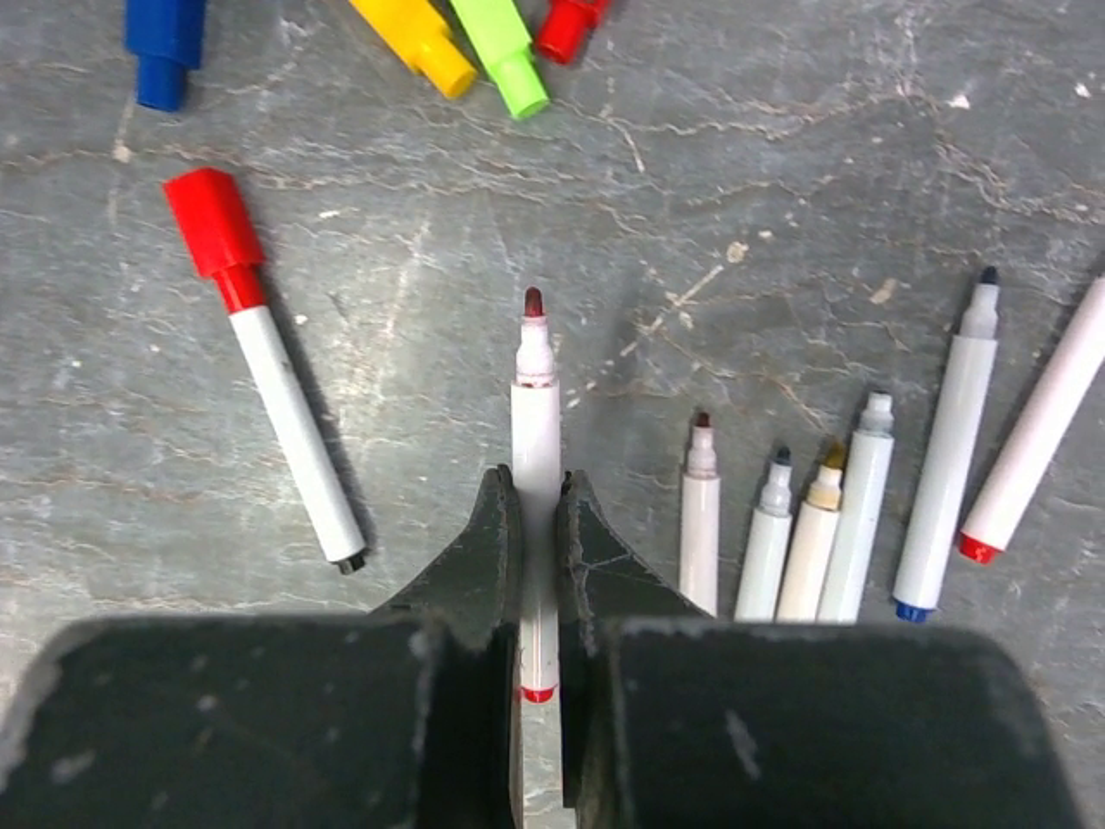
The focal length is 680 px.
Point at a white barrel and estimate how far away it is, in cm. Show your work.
Pixel: (259, 337)
Opposite edges: (245, 309), (348, 557)
Apparent size = sqrt((348 - 245)^2 + (557 - 309)^2) = 269 px
Real size: about 6.6 cm
Distance from the camera = focal length * real size / apparent size = 680 * 6.6 / 269 = 16.7 cm
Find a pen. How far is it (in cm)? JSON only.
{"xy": [960, 405], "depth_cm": 15.7}
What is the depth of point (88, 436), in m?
0.180
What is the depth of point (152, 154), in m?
0.167
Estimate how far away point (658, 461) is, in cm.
17.1
